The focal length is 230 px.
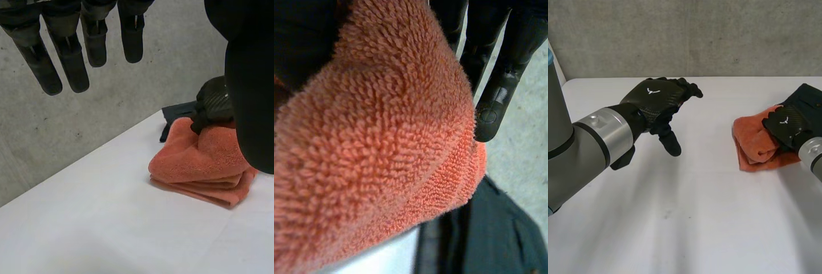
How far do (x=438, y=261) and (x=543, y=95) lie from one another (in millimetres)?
459

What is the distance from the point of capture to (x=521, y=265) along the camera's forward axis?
0.713 ft

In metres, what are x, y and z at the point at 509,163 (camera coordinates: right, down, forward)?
(0.233, 0.062, 0.531)

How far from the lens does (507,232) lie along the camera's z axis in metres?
0.230

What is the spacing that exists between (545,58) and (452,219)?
1.528ft

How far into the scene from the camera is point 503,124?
538 mm

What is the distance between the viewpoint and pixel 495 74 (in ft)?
0.399

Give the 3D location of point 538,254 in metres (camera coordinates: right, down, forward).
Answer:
(0.147, 0.136, 0.256)

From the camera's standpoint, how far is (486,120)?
0.126m

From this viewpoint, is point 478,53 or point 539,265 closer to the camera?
point 478,53

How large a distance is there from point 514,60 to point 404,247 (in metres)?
0.161

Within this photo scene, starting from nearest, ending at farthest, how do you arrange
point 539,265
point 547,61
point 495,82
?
point 495,82 < point 539,265 < point 547,61

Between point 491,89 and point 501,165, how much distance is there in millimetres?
460

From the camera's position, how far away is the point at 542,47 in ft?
1.626

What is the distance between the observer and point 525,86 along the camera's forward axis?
1.682 feet

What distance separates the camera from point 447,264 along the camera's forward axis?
0.570 feet

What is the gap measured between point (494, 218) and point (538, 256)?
0.090m

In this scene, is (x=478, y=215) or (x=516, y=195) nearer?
(x=478, y=215)

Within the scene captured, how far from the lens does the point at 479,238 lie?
183 mm

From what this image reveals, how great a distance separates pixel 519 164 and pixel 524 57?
1.524ft

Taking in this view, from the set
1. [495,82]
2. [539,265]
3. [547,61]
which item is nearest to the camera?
[495,82]

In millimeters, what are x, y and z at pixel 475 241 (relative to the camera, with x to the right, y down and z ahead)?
(51, 83, 177)

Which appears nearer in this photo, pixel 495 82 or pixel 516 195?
pixel 495 82
